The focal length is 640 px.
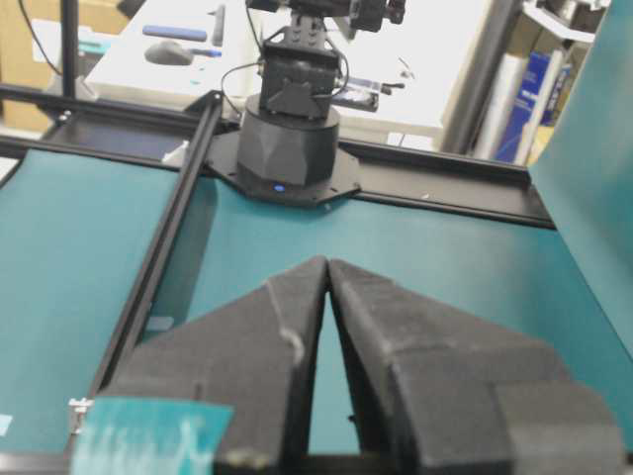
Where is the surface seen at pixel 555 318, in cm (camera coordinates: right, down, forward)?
(25.9, 7.6, 68.5)

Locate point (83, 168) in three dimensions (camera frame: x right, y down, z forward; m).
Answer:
(-0.277, -0.094, 0.779)

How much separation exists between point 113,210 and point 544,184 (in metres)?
0.557

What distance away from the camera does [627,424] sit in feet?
1.846

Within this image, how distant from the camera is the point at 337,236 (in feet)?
2.465

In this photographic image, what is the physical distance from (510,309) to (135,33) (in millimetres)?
970

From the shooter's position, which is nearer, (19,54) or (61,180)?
(61,180)

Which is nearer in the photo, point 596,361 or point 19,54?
point 596,361

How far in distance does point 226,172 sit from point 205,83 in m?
0.383

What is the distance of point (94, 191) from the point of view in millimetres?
738

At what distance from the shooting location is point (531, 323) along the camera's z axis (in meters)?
0.670

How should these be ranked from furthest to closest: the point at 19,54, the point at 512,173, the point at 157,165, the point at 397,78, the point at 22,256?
the point at 19,54, the point at 397,78, the point at 512,173, the point at 157,165, the point at 22,256

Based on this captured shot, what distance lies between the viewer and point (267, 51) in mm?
706

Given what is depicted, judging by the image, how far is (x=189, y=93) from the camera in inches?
41.98

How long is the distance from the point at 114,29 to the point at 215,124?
157.7 cm

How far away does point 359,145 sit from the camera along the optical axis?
958 mm

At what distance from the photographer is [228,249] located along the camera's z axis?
2.253ft

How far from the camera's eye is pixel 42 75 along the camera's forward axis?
235.4 centimetres

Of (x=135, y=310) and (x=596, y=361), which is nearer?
(x=135, y=310)

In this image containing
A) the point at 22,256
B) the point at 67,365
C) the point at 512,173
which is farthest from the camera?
the point at 512,173

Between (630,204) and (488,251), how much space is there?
0.179 metres

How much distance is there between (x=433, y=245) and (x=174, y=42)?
73.9 centimetres

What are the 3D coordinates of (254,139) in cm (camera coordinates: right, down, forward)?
(-7.0, -13.0, 77.5)
